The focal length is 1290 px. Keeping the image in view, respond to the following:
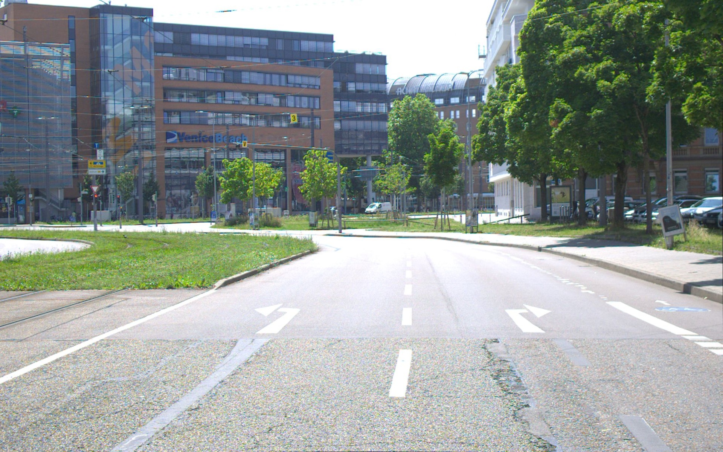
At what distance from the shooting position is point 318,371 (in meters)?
11.5

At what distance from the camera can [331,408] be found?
948cm

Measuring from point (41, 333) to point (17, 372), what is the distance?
349cm

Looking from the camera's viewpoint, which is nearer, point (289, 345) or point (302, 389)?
point (302, 389)

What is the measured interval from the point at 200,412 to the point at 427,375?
2589 mm

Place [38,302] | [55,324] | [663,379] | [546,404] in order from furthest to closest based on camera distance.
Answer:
1. [38,302]
2. [55,324]
3. [663,379]
4. [546,404]

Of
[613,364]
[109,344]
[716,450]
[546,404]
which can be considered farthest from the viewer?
[109,344]

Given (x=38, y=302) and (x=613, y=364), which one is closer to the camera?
(x=613, y=364)

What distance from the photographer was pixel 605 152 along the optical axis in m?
54.7

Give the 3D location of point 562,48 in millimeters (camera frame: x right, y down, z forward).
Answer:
(7830, -6623, 49722)

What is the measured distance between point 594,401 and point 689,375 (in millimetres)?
1748

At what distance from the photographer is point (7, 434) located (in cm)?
842

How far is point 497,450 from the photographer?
7.75 metres

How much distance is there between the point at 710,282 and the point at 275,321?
1065 centimetres

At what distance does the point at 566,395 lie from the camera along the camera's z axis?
10.2 meters

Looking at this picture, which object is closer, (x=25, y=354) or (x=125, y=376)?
(x=125, y=376)

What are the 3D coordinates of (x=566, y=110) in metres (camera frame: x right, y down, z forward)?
(7.65, -4.07, 47.62)

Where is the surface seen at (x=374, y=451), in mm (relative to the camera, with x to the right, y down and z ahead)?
(95, 1394, 7890)

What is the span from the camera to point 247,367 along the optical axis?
38.4ft

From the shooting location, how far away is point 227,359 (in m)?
12.4

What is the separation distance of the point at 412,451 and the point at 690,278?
61.2 feet

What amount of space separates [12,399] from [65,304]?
9.81 m

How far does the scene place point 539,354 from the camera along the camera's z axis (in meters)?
12.8
